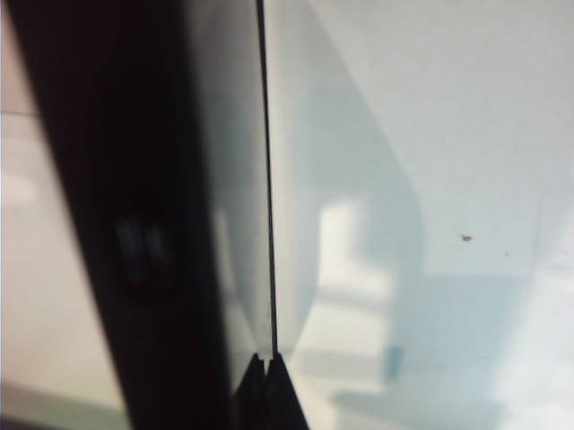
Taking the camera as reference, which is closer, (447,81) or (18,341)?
(447,81)

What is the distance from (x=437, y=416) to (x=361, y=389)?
3.4 cm

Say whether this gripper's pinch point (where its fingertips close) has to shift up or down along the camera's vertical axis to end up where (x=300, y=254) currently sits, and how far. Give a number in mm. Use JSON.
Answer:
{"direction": "up", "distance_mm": 23}

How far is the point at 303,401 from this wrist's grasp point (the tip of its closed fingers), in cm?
10.5

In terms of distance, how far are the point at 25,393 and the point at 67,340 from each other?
0.209 ft

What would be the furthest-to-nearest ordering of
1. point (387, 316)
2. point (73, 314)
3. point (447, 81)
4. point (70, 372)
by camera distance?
point (70, 372)
point (73, 314)
point (387, 316)
point (447, 81)

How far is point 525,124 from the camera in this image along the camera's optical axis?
10.8cm

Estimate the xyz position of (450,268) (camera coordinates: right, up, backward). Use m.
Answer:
(0.052, -0.018, -0.135)

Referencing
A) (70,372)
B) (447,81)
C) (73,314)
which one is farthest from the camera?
(70,372)

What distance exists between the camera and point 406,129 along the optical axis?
0.377 feet

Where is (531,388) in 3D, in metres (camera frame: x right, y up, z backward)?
(0.091, -0.067, -0.155)

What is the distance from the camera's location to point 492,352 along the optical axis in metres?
0.150

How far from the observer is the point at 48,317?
19.0 cm

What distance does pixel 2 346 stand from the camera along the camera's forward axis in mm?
212

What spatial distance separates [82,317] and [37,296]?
0.022 metres

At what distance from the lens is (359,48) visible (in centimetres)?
10.6

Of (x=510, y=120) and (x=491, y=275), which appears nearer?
(x=510, y=120)

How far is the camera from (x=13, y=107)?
0.139 m

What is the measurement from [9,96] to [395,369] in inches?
6.82

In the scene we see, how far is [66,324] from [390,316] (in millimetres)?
147

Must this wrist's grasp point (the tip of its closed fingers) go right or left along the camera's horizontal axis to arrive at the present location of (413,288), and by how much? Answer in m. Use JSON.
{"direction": "right", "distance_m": 0.051}

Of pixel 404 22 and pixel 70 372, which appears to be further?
pixel 70 372

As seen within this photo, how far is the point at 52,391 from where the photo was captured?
8.63 inches

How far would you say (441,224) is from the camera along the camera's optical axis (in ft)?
0.419

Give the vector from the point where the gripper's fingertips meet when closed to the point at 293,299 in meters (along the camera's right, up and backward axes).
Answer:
(0.009, 0.004, -0.060)

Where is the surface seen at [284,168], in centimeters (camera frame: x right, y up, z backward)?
(-0.2, 1.4, -13.0)

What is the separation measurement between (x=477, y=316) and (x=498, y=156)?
0.060 meters
